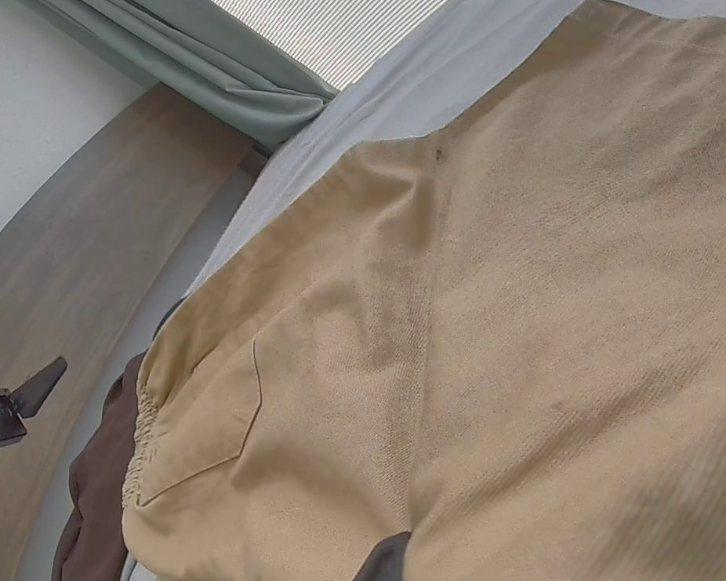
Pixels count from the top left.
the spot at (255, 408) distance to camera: 0.172 meters.
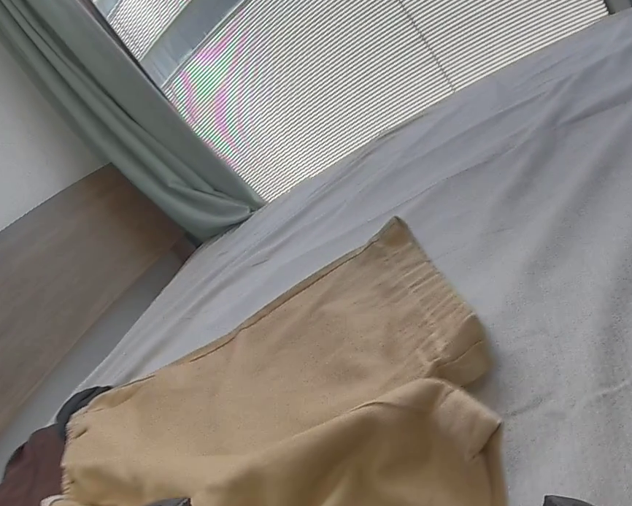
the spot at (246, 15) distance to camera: 1.092 meters.
